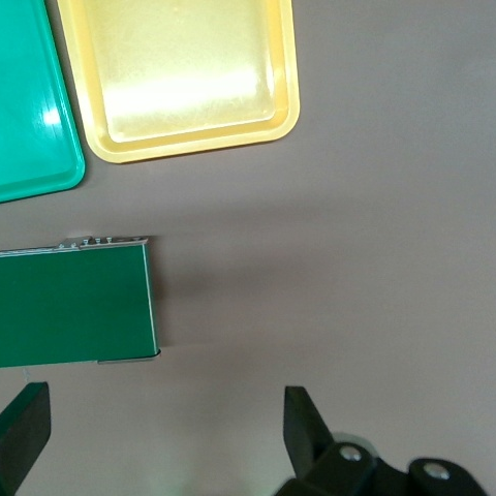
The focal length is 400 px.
Aiming the end effector at the yellow tray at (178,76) requires, in the camera image, a move up.
In the gripper's forward direction, the gap from the tips to the yellow tray measures 36.5 cm.
